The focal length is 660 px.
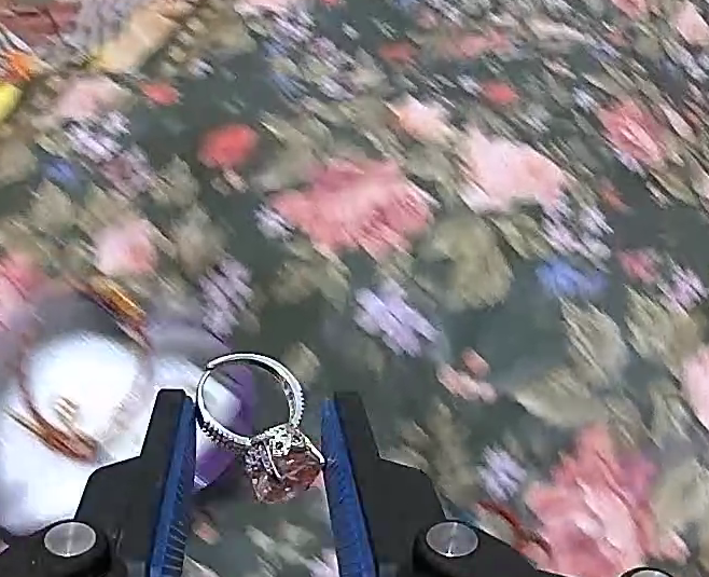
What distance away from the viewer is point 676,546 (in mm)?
193

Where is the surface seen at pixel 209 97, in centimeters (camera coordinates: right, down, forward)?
(-8.0, -10.7, 35.6)

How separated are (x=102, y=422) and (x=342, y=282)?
10.3 centimetres

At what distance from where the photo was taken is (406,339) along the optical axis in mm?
241

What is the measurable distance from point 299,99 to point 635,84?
241mm

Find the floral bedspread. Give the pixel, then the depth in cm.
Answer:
(485, 183), 29.1 cm

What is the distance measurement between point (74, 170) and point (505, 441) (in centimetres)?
25.6

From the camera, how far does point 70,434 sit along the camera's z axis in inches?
8.28

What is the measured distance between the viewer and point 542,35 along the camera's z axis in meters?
0.475

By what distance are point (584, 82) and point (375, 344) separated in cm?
26.2

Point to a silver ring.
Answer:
(287, 455)

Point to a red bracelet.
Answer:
[53, 426]

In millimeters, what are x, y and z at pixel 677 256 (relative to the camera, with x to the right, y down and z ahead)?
(135, -12, 254)

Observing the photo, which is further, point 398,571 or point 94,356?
point 94,356

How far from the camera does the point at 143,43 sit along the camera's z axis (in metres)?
0.573

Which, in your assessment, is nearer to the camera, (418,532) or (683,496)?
(418,532)

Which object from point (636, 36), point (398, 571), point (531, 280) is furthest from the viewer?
point (636, 36)

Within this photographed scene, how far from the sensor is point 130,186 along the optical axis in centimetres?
32.1

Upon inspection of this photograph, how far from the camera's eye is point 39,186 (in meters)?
0.324

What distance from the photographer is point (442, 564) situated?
3.07 inches
